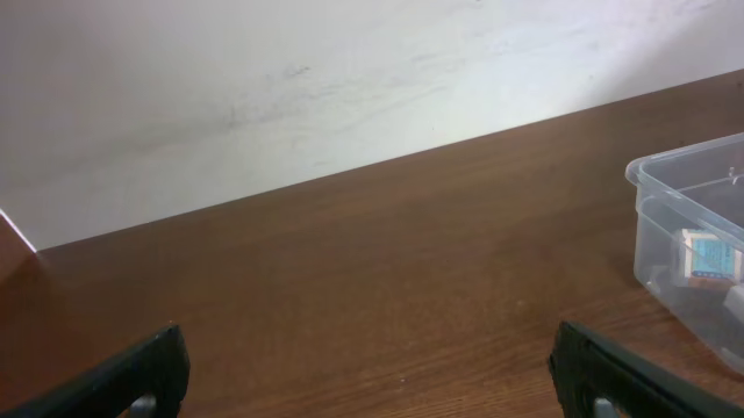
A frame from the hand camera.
Q: Find the distance between the container at (688, 180) and the camera. (Unit: inches) A rough figure will do.
A: 11 in
Q: How far left or right of the fingertips is the container at (688, 180) (inches)? A rough figure will do.
A: Right by 9 in
